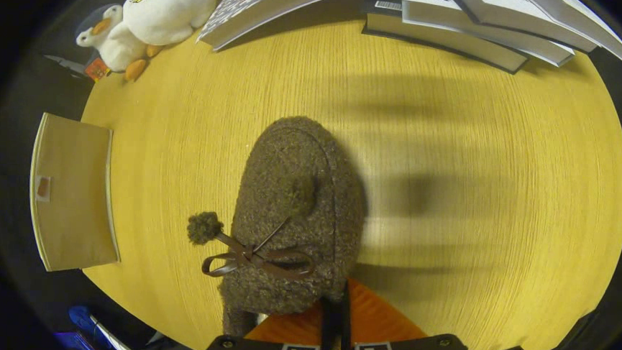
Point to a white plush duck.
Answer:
(157, 16)

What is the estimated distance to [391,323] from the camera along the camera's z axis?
81 mm

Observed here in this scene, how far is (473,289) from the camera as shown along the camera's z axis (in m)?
0.147

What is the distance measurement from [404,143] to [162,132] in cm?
29.1

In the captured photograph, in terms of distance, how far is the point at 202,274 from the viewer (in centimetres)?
23.2

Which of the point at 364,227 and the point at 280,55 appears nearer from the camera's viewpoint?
the point at 364,227

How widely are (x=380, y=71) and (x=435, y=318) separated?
0.266m

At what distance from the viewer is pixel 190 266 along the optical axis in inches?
9.38

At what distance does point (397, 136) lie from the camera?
182mm

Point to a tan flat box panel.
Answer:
(74, 192)

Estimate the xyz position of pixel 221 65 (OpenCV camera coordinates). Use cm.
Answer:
(-11.4, -15.6, 24.7)

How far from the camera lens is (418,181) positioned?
173 millimetres

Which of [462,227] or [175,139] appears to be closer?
[462,227]

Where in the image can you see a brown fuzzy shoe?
(293, 210)

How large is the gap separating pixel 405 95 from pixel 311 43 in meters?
0.121

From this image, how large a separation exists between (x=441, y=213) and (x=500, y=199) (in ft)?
0.190

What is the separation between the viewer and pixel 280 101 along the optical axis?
218 millimetres

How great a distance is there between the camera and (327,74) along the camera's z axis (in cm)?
20.7

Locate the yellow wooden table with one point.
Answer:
(480, 174)

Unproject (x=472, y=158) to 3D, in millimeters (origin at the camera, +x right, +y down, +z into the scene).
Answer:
(131, -18, 161)

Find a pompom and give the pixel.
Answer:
(204, 226)
